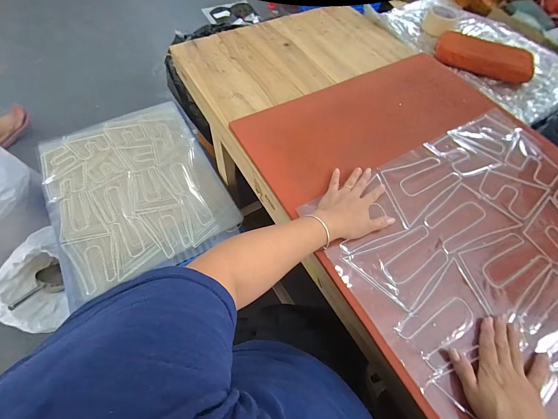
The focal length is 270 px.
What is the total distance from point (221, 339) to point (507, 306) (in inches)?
17.99

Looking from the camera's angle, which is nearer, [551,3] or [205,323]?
[205,323]

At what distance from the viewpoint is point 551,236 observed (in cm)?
47.7

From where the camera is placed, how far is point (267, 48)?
2.394 ft

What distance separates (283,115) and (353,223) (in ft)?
0.92

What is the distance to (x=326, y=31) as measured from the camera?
79.1 centimetres

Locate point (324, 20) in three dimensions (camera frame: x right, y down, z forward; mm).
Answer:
(138, -577, 819)

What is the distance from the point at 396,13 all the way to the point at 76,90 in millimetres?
1880

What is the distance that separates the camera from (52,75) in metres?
1.77

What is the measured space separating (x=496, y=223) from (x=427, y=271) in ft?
0.59

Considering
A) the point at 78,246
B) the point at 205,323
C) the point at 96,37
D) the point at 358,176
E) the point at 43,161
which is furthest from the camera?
the point at 96,37

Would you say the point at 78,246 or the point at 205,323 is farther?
the point at 78,246

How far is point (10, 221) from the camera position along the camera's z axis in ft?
2.87

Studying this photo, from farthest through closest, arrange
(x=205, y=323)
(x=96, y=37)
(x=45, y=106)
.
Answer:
(x=96, y=37) > (x=45, y=106) > (x=205, y=323)

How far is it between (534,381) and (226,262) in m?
0.44

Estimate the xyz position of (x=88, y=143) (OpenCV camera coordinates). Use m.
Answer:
(-0.616, -0.212, 0.871)

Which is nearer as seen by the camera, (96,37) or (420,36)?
(420,36)

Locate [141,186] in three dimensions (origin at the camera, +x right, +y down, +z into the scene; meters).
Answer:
(-0.409, -0.067, 0.805)

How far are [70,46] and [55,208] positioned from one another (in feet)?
5.72

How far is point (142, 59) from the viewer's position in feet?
5.89

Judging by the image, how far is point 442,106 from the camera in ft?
2.04

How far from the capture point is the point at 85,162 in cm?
83.6

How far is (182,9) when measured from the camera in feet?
7.25
